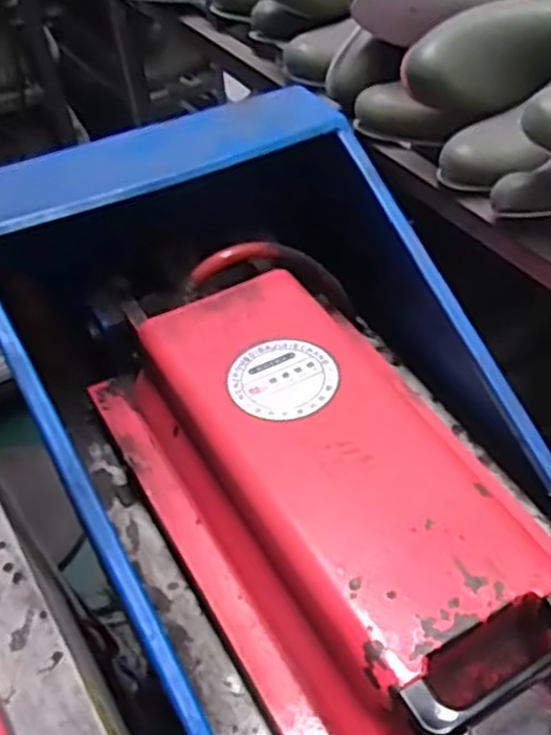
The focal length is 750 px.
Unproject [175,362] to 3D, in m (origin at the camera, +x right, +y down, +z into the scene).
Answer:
(-0.087, -0.002, 0.691)

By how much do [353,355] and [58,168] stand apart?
35.1 centimetres

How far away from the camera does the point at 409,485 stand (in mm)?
572

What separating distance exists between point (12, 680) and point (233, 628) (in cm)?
19.0

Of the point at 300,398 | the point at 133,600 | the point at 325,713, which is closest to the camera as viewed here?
the point at 325,713

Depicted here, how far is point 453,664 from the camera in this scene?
52.3 centimetres

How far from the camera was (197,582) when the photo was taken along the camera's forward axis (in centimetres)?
65.3

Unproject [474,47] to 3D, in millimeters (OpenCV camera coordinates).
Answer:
(187, -297, 719)

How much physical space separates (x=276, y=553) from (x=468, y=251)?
1.426 ft

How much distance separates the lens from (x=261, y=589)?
1.967 ft

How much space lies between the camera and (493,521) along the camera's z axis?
1.791 ft

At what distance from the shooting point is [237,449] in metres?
0.622

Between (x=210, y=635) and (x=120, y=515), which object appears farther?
(x=120, y=515)

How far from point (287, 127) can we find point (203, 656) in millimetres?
523

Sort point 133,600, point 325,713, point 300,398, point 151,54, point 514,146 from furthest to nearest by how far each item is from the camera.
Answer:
point 151,54 → point 514,146 → point 300,398 → point 133,600 → point 325,713

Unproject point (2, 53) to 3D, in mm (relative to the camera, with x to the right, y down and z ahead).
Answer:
(-589, -679, 1813)

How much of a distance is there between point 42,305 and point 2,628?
31.6 centimetres

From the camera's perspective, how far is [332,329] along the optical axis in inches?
28.52

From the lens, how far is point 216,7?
1.012 metres

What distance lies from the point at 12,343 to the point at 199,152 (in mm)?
287

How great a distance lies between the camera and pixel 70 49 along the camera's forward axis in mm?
2168

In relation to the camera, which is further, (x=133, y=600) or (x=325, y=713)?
(x=133, y=600)

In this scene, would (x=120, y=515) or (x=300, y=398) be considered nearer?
(x=300, y=398)
